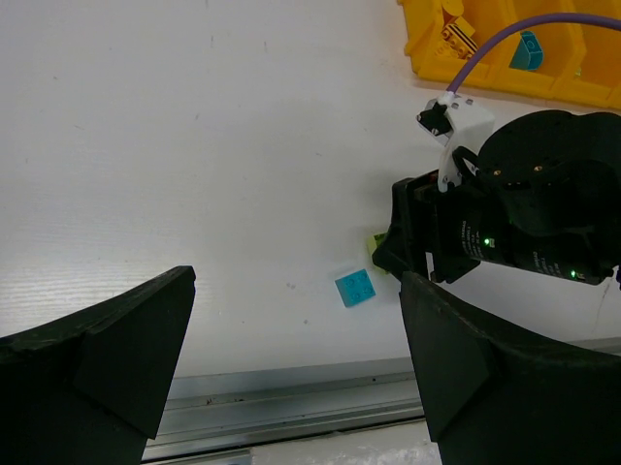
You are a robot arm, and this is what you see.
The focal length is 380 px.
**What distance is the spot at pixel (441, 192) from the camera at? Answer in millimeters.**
308 millimeters.

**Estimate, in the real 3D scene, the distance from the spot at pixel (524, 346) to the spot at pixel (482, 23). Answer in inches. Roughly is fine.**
24 inches.

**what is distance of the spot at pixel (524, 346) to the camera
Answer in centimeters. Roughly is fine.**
8 centimeters.

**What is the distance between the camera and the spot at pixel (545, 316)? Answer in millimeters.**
501 millimeters.

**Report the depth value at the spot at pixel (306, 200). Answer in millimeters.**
432 millimeters.

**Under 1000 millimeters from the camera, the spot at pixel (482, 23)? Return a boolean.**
True

